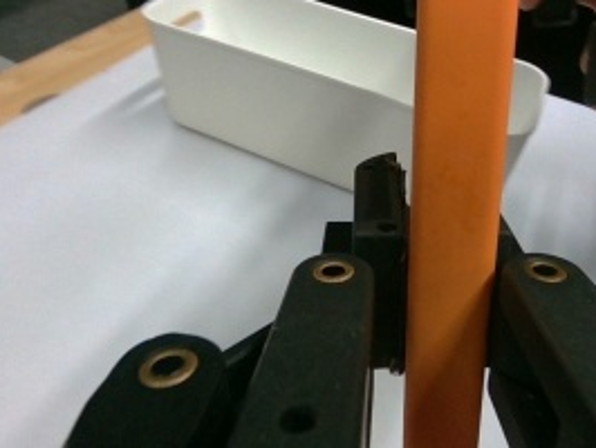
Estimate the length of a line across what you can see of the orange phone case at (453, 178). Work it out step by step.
True size ≈ 1.3 cm
Opposite edges: (414, 177), (503, 180)
Size in the image = sqrt((503 - 414)^2 + (180 - 177)^2) = 89 px
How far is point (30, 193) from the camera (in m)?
0.326
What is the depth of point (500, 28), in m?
0.066
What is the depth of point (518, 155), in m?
0.290
